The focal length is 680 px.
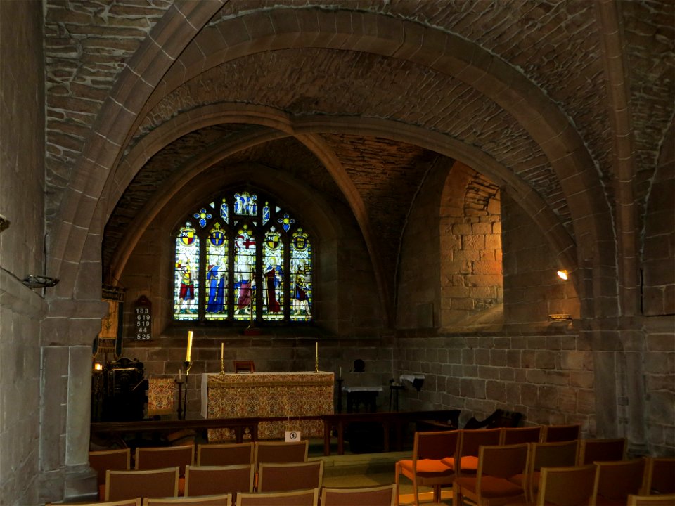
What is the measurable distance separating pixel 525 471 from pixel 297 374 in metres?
4.34

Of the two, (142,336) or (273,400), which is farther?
(142,336)

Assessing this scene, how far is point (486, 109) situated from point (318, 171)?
16.1 feet

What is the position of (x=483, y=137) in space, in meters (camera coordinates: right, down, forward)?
(1.83, -1.45, 8.49)

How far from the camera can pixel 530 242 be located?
913cm

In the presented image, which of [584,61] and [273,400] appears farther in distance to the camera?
[273,400]

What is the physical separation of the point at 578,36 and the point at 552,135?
1.27 meters

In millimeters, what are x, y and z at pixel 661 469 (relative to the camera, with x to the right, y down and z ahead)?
(2353, 1568, 4914)

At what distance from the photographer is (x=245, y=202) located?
522 inches

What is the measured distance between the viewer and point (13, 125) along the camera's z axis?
12.9 ft

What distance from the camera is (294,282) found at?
44.0 ft

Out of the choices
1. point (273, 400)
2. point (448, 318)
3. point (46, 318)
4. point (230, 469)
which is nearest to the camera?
point (230, 469)

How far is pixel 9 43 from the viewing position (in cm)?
372

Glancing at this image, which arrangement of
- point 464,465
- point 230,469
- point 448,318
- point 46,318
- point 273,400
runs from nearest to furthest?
point 230,469
point 46,318
point 464,465
point 273,400
point 448,318

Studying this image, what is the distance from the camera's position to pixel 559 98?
24.3 ft

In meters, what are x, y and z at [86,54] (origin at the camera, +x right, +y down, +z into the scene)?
(-1.97, -1.55, 5.30)

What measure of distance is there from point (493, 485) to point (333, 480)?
8.44 ft

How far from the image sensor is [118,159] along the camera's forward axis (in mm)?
5875

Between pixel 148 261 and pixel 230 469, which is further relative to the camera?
pixel 148 261

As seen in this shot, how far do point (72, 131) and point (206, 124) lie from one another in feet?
8.41

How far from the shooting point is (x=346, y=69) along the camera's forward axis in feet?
25.5

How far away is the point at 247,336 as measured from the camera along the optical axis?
40.0 ft

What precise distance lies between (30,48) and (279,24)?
8.13ft
